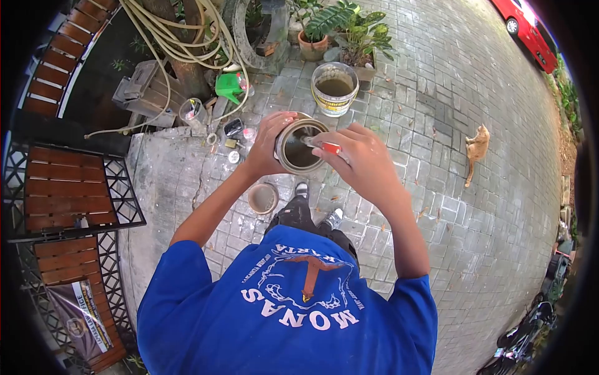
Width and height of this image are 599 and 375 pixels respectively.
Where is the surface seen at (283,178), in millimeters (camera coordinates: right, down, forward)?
(-111, -67, 1572)

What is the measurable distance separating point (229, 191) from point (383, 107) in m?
1.558

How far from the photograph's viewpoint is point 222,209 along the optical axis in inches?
14.84

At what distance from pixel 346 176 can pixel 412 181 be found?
1.461 metres

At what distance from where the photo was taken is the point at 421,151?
1.385m

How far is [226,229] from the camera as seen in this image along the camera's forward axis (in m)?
1.663

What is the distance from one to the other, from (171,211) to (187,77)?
134.2cm

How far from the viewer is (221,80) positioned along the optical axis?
4.793 ft

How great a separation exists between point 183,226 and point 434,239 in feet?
6.154

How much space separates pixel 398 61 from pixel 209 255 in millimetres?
2704

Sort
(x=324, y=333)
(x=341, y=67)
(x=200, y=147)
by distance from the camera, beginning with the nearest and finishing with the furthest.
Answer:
1. (x=324, y=333)
2. (x=341, y=67)
3. (x=200, y=147)

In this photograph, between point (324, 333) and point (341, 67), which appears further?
point (341, 67)

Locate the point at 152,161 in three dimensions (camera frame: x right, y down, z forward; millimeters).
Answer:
(-1685, -300, 1760)

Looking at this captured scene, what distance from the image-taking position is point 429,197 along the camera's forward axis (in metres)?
1.393

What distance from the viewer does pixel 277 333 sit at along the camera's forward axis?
16.2cm

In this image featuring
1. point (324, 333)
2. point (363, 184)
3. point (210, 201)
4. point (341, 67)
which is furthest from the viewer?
point (341, 67)

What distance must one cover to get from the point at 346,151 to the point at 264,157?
0.165 m

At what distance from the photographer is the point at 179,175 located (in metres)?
1.717

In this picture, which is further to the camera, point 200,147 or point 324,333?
point 200,147

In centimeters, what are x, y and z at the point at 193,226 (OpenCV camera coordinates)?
(-21.3, 8.0, 35.0)

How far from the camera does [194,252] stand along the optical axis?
32.6 cm

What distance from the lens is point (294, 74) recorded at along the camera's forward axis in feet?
5.276
